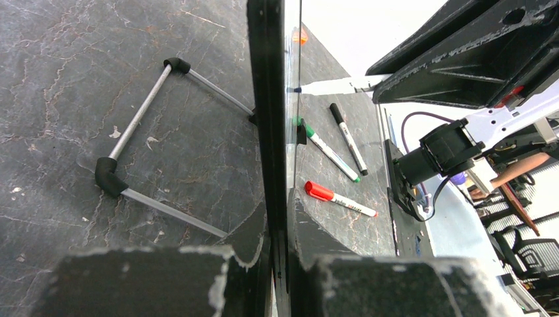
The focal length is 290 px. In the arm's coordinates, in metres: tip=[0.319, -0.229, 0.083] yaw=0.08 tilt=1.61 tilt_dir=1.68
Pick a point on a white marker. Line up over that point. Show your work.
White marker: pixel (352, 85)
Where the gripper would land: (205, 248)
Gap right in the image ~ 0.023 m
Gap up in the image ~ 0.071 m
Image right, in the arm's axes = (cos(yaw), sin(yaw)) = (cos(0.08), sin(0.08)) = (0.997, 0.080)
Image up, in the arm's axes = (-sin(yaw), cos(yaw)) = (-0.080, 0.997)
Move = gap right * image right + gap up * image up = 0.023 * (0.997, 0.080) + 0.071 * (-0.080, 0.997) = (0.017, 0.073) m
New position = tip + move = (0.319, -0.229) + (0.017, 0.073) = (0.336, -0.156) m
Distance to move = sqrt(0.017**2 + 0.073**2) = 0.075 m
Already lined up (within 0.02 m)? 0.075 >= 0.02, so no
